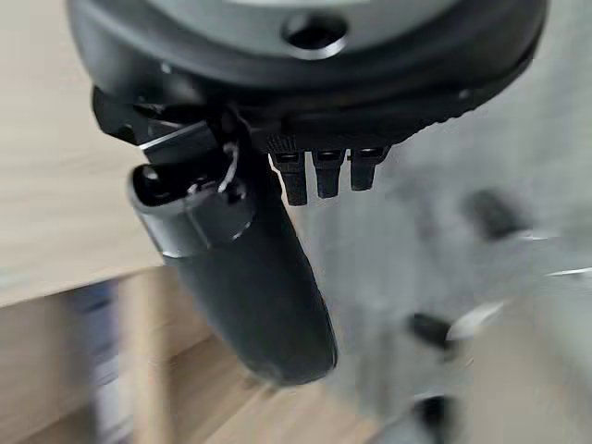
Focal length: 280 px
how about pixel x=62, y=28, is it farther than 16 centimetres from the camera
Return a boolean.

true

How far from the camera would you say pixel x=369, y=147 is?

7.8 centimetres

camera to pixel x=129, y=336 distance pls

39.4 centimetres

